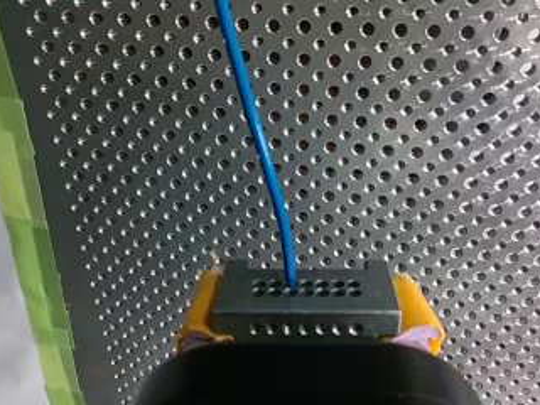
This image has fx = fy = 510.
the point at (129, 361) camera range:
20.4 inches
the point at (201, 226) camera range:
16.5 inches
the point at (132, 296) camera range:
18.6 inches
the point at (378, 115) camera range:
13.5 inches
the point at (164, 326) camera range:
19.1 inches
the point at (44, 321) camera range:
20.2 inches
